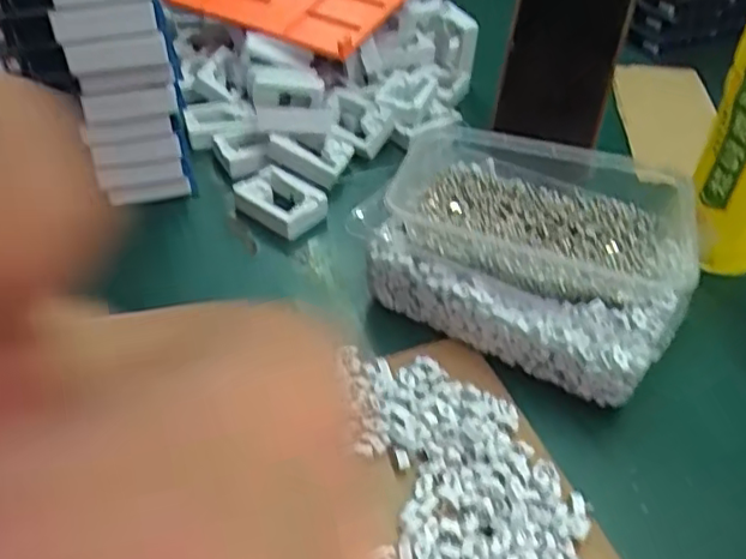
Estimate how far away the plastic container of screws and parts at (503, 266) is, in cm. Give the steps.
Opposite edges: (355, 207), (668, 347)
Physical span ~ 21.4 cm
Span in pixels = sqrt((668 - 355)**2 + (347 - 207)**2) = 343 px
Focal length ~ 700 px
Distance from the camera = focal length * physical span / span in pixels = 700 * 21.4 / 343 = 43.7 cm
